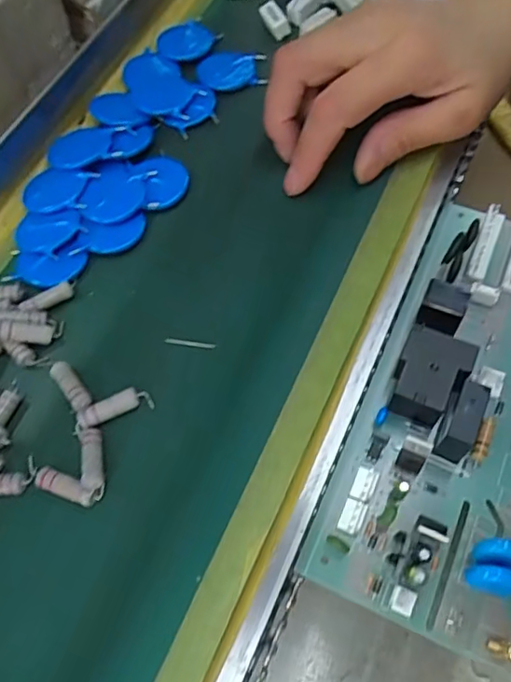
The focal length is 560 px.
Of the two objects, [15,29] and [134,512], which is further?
[15,29]

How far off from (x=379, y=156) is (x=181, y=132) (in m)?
0.109

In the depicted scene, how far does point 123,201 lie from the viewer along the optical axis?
0.893ft

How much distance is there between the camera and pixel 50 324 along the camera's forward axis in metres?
0.247

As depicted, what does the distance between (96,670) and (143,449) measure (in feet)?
0.251

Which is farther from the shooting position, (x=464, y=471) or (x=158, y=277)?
(x=158, y=277)

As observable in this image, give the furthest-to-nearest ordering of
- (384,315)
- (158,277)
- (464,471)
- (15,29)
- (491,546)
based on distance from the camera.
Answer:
(15,29) > (158,277) > (384,315) > (464,471) > (491,546)

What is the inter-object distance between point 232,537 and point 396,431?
0.077 metres

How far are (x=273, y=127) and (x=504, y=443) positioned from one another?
17.4 centimetres

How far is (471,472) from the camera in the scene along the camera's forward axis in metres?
0.212

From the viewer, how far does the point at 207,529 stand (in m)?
0.214

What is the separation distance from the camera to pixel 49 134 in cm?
29.9

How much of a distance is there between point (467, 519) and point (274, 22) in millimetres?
288

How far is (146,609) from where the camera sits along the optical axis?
200 millimetres

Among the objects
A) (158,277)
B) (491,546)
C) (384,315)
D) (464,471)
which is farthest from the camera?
(158,277)

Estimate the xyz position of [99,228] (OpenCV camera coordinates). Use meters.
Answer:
(-0.075, -0.054, 0.267)

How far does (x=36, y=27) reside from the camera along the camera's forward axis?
15.51 inches

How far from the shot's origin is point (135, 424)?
22.3 centimetres

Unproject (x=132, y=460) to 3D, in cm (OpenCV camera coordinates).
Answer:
(-4.8, 4.7, 22.0)

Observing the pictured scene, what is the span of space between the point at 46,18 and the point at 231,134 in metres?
0.206

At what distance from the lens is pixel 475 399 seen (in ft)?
0.655

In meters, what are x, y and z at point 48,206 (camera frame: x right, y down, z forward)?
(-0.101, -0.066, 0.273)

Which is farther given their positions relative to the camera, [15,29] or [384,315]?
[15,29]
